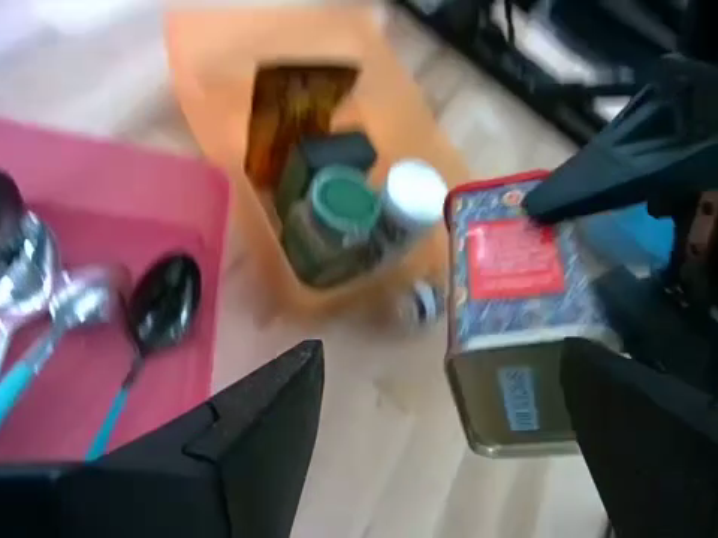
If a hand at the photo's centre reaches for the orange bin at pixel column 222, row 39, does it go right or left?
Left.
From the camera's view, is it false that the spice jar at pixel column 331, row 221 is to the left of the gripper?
No.
